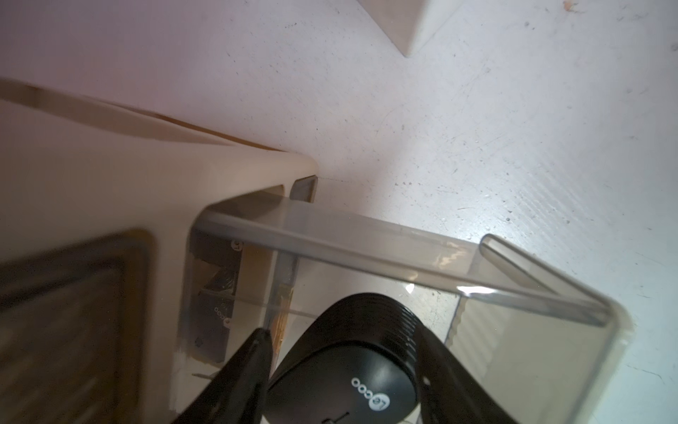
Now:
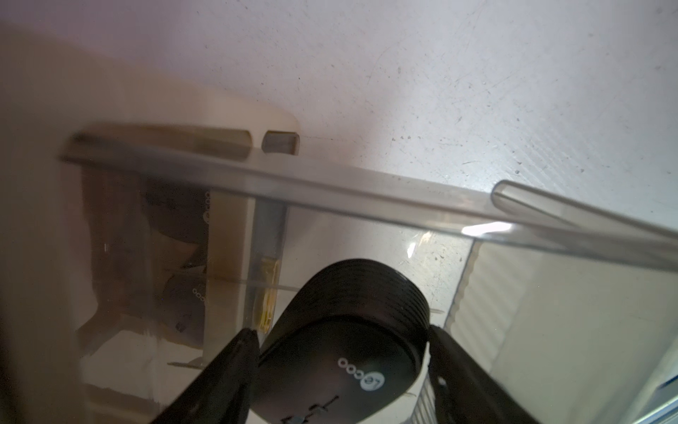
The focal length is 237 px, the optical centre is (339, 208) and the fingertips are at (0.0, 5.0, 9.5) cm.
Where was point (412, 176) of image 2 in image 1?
[412, 223]
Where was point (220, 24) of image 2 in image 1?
[254, 83]
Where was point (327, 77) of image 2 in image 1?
[341, 129]
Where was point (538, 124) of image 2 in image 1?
[526, 178]
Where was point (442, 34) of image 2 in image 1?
[440, 100]
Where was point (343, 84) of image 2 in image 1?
[354, 136]
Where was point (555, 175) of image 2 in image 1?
[543, 224]
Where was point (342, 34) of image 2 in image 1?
[355, 96]
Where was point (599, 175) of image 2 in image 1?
[583, 227]
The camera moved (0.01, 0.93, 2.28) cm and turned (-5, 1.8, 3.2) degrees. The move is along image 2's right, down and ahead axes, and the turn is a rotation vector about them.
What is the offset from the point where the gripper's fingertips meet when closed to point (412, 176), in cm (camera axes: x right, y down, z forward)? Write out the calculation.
Same point in image 1: (412, 223)
Lens distortion: small, but non-square pixels can throw off triangulation
Depth by eye ≈ 18.5 cm
Right of the camera ≈ 5.7 cm
Down from the camera ≈ -2.3 cm
Offset = (right, down, depth) − fingertips = (5.7, -2.3, 18.5) − (0.0, 5.0, 9.5) = (5.7, -7.3, 9.0) cm
Is that point where the fingertips would close? no
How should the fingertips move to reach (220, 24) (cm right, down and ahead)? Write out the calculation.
Same point in image 1: (254, 83)
Lens distortion: small
Without the rotation = (254, 83) rotated by (5, -1.8, -3.2) degrees = (233, 59)
Disparity in y = 59 − 24 = 35 px
Pixels from centre = 59 − 208 = -149 px
Depth = (focal length × move down − pixels from centre × move ahead) ÷ disparity = (237 × 0.93 − (-149) × 2.28) ÷ 35 = (220.41 − (-339.72)) ÷ 35 = 560.13 ÷ 35 = 16.0 cm
Right of the camera ≈ -8.1 cm
Down from the camera ≈ -11.6 cm
Offset = (right, down, depth) − fingertips = (-8.1, -11.6, 16.0) − (0.0, 5.0, 9.5) = (-8.1, -16.6, 6.5) cm
Is that point where the fingertips would close? no
